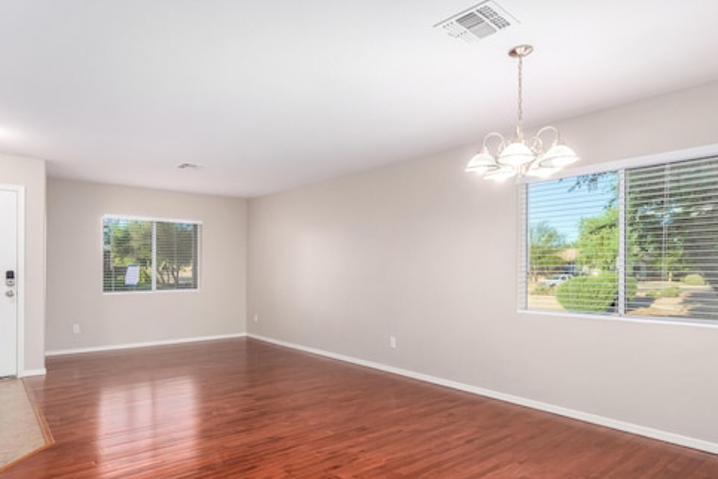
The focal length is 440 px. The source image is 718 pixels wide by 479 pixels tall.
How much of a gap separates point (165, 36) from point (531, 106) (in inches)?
109

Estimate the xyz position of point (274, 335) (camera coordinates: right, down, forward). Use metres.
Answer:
(-1.46, 1.65, 7.40)

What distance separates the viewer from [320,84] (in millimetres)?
3203

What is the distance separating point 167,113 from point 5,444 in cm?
279

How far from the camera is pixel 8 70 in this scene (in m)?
2.78

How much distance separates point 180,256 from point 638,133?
6.44 m

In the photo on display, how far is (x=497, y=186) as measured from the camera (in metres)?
4.56

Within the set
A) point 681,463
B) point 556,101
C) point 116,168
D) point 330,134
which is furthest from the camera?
point 116,168

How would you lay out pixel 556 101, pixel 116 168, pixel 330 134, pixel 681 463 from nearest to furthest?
pixel 681 463 → pixel 556 101 → pixel 330 134 → pixel 116 168

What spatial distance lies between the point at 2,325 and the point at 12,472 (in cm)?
287

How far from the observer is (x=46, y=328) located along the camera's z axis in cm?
586

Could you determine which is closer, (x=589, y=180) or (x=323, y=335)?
(x=589, y=180)

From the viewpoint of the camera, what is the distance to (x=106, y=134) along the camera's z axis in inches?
163

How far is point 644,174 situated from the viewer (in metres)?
3.73

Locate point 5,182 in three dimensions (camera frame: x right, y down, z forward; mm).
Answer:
(-4004, -650, 4712)

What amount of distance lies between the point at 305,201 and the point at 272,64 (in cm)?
412

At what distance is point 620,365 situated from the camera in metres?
3.68

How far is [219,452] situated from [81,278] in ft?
15.3

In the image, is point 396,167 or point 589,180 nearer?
point 589,180

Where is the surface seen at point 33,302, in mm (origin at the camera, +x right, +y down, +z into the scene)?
(-3788, 731, 4791)

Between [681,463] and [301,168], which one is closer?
[681,463]

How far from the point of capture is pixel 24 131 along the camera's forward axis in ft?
13.0

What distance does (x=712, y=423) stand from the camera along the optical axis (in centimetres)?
325
